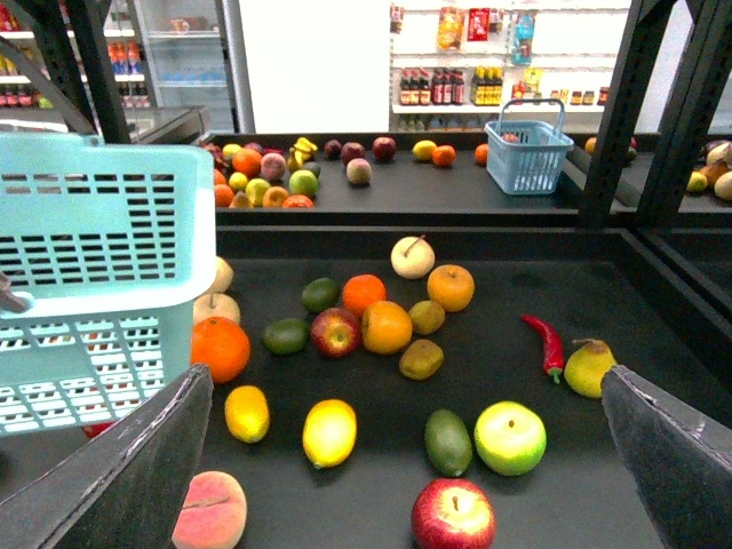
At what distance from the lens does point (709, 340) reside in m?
0.723

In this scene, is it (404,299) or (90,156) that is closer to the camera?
(90,156)

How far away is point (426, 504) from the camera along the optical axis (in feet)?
1.546

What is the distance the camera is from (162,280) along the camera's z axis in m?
0.605

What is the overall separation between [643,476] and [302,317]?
772 mm

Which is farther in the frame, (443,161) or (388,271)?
(443,161)

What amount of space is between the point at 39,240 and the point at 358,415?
1.504 feet

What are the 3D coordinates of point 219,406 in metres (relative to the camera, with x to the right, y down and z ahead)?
(-0.211, 0.182, 0.652)

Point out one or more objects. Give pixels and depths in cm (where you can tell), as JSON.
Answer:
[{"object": "smaller yellow oval fruit", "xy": [248, 413], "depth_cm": 58.5}, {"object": "avocado", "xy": [448, 442], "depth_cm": 55.1}, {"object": "green apple", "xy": [509, 439], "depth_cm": 53.8}, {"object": "red chilli", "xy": [553, 344], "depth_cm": 73.7}, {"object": "small blue basket", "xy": [527, 153]}, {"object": "peach", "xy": [211, 512], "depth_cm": 45.5}]

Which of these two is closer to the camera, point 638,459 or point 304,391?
point 638,459

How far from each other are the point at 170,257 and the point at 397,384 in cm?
37.0

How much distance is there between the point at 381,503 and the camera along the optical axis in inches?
20.73

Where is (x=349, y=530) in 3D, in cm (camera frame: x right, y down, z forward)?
(-1.9, 27.6, 49.9)

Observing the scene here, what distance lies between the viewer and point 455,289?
82.3 cm

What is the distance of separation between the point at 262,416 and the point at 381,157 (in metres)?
1.238

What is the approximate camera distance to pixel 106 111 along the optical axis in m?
0.913

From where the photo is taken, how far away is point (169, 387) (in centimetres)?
8.6

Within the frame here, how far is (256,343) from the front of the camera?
30.55 inches
